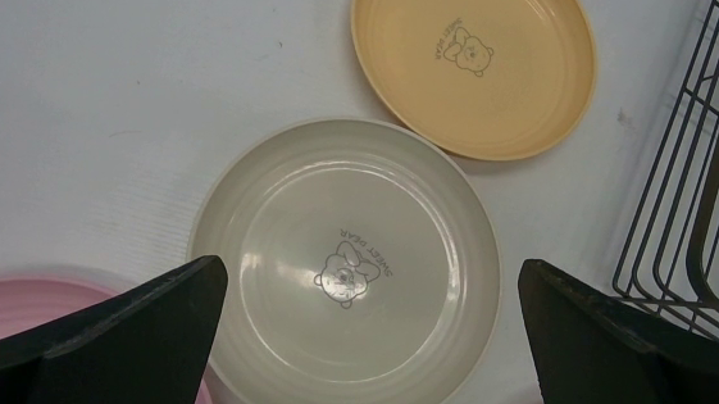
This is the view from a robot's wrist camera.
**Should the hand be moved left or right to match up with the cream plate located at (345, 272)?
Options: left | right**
left

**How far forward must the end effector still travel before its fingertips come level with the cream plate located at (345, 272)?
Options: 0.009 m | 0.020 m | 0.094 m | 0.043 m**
0.094 m

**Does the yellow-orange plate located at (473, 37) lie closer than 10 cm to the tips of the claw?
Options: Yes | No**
No

